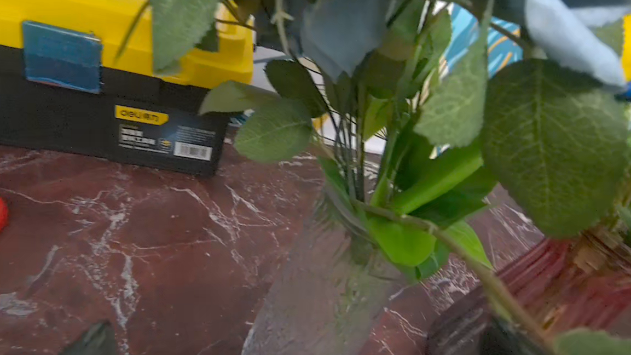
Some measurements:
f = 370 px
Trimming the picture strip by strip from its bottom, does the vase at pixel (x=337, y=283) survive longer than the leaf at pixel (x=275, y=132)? no
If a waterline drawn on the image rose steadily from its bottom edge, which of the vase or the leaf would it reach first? the vase
